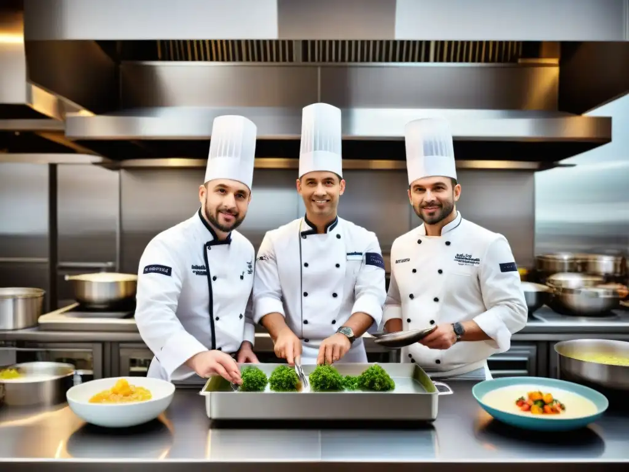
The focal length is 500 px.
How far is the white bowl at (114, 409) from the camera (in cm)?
141.2
